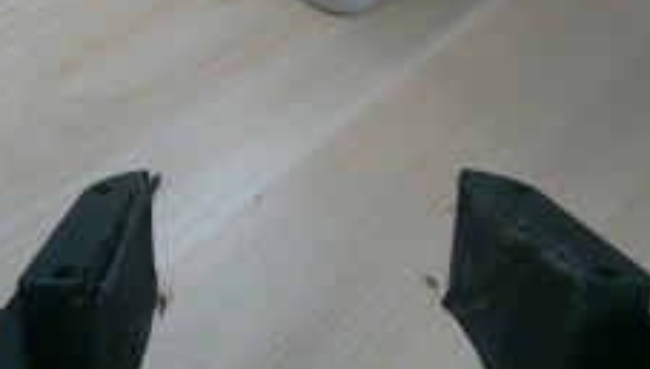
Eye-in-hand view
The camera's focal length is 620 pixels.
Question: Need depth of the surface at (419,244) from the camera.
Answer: That's 191 millimetres.

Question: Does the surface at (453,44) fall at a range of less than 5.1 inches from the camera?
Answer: No

